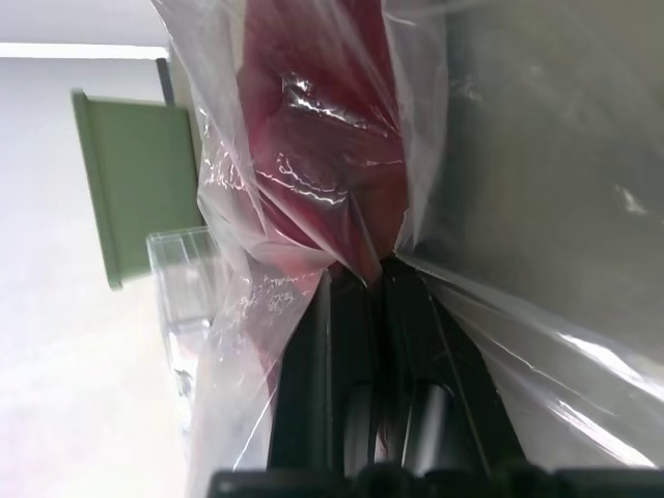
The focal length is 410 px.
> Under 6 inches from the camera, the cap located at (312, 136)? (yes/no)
Yes.
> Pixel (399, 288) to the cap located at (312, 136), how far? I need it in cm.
4.2 centimeters.
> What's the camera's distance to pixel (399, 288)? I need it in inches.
3.0 inches.
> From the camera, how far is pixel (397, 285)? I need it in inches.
3.1 inches.
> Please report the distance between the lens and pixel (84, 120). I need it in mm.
437 millimeters.
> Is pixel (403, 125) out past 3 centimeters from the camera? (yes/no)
Yes.
